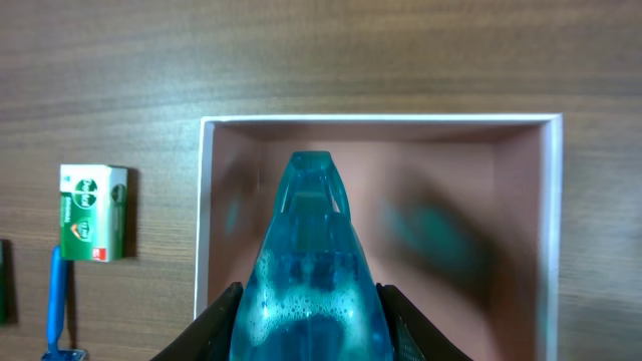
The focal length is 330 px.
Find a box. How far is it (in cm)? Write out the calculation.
Pixel: (92, 184)
Edges: (93, 164), (93, 260)
Apparent span = 260 - 164 = 96 px
True span ≈ 8.5 cm
Depth = focal length · true span / apparent span = 330 · 8.5 / 96 = 29.2 cm
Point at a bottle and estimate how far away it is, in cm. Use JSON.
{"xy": [311, 319], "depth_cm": 6.3}
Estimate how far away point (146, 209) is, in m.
0.307
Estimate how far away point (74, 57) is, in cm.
32.8
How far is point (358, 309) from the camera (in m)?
0.065
